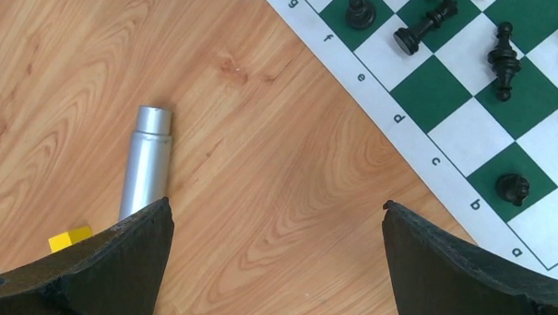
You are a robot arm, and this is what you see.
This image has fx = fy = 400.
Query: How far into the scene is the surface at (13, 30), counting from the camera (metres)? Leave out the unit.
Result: 0.376
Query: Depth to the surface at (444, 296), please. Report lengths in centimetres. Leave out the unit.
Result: 9.5
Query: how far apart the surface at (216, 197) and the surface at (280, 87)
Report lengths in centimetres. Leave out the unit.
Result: 9.9
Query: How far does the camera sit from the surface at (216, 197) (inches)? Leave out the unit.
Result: 12.4
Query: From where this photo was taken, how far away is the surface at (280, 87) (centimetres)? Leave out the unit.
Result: 29.3
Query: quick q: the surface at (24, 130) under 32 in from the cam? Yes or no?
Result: yes
